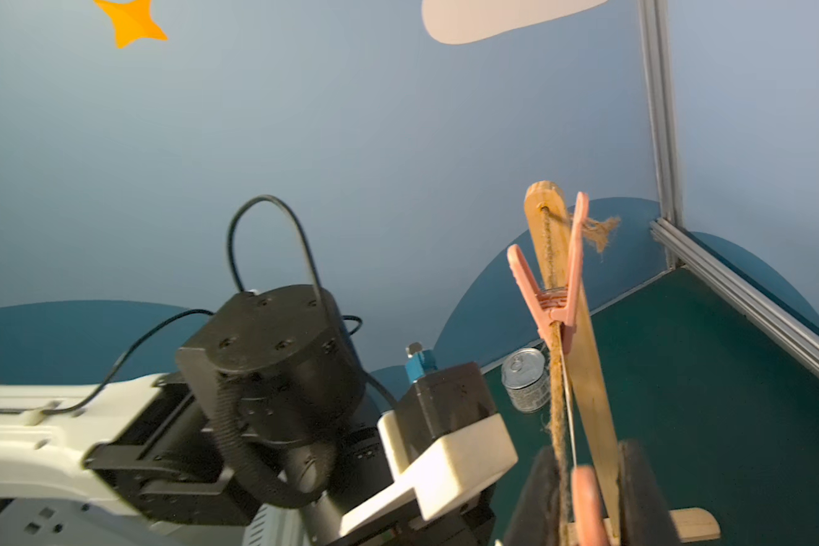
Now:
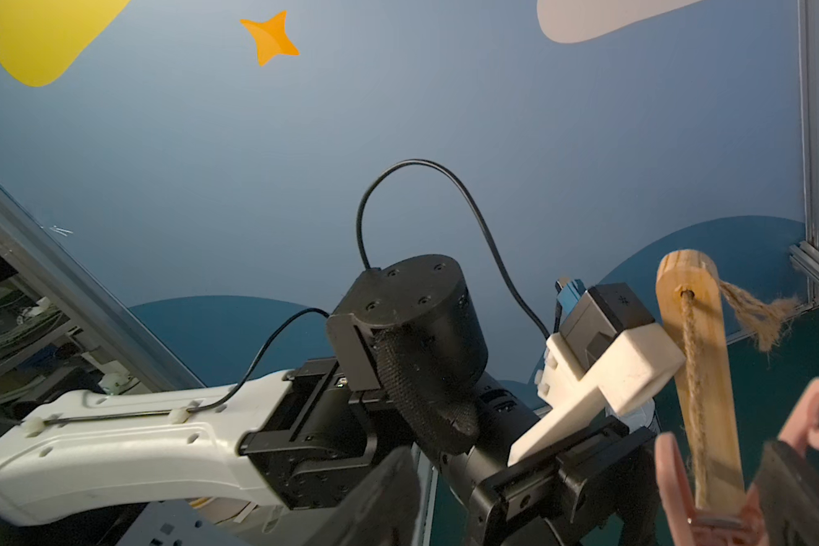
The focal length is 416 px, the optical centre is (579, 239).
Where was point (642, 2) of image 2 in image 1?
[515, 14]
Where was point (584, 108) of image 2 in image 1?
[468, 103]
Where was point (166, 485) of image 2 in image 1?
moved
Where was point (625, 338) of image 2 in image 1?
moved
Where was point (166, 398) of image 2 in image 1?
moved
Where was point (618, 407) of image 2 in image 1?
moved
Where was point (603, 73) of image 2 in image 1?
[485, 73]
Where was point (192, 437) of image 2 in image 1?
moved
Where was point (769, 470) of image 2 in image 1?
on the gripper
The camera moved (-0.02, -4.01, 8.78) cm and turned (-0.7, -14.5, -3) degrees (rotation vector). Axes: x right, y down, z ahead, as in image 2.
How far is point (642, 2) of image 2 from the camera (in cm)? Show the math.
Match in image 1: (515, 14)
Lens distortion: small, but non-square pixels can throw off triangulation
Depth by eye: about 50.5 cm
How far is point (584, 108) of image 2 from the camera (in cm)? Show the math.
Match in image 1: (468, 103)
Lens distortion: small, but non-square pixels can throw off triangulation
Depth by eye: about 54.5 cm
